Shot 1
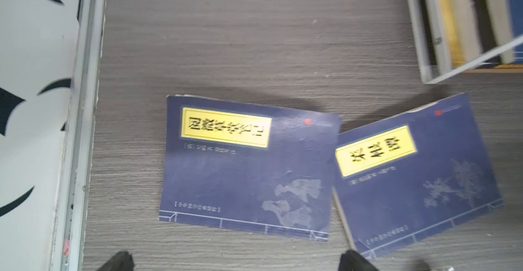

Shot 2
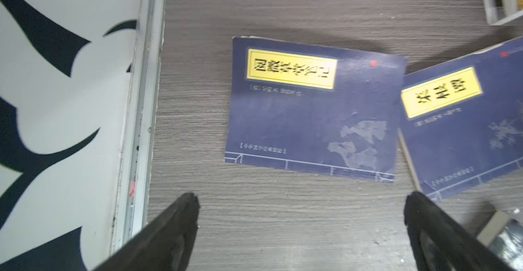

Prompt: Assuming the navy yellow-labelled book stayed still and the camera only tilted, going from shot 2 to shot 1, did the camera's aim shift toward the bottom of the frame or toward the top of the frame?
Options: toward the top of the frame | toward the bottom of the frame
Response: toward the top of the frame

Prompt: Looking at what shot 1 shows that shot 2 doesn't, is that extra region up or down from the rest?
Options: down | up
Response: up

